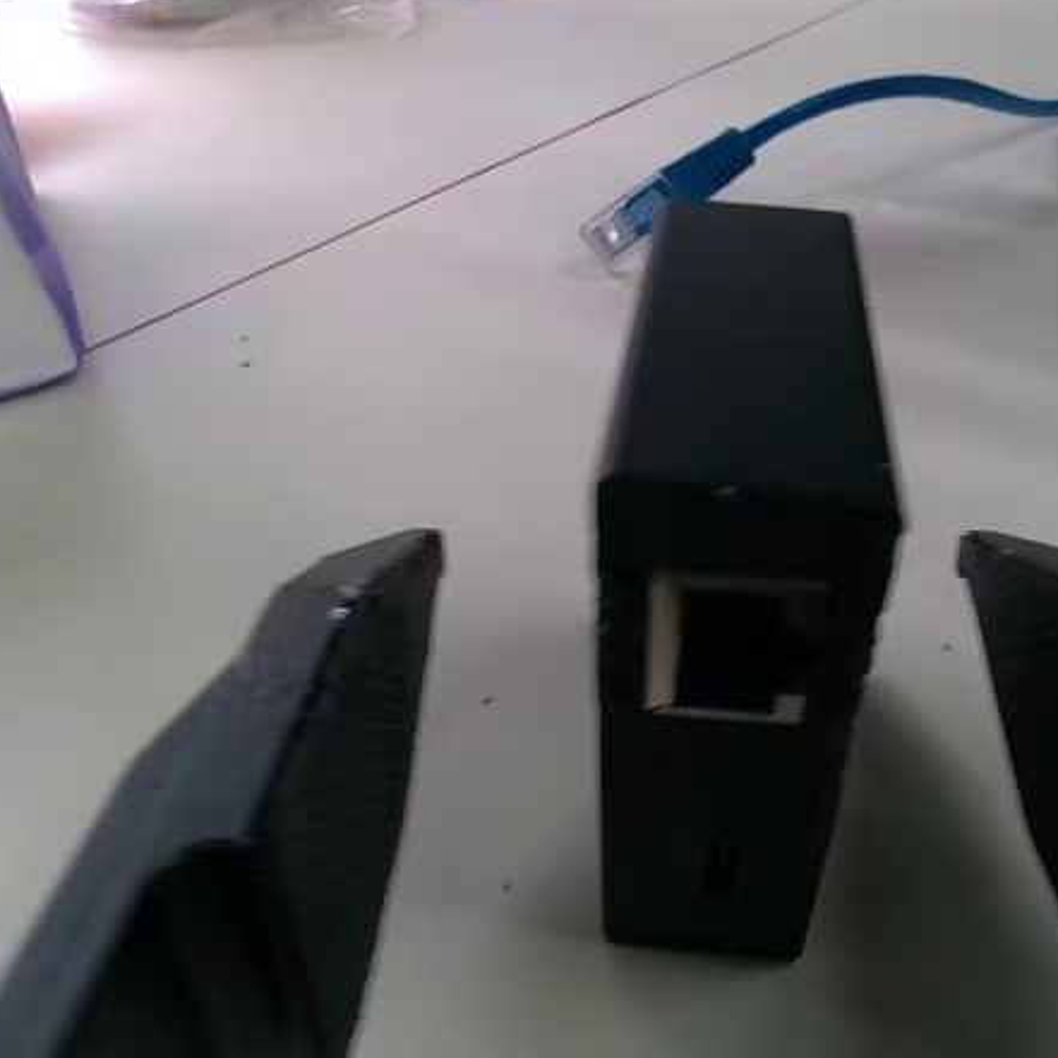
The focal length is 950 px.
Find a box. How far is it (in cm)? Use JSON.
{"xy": [749, 567], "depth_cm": 7.2}
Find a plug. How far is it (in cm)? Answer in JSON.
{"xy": [627, 219], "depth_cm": 20.3}
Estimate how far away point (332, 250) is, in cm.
23.5
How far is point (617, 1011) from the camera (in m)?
0.090
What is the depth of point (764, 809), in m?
0.082
